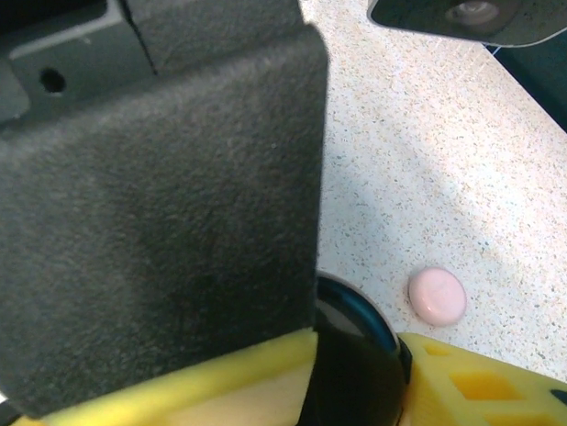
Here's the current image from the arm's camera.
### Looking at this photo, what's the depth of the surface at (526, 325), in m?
0.320

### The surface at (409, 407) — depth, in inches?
3.0

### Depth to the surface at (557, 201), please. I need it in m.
0.412

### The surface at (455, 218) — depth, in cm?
36.1

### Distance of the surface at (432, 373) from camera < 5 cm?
no

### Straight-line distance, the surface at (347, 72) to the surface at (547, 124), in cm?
29.2

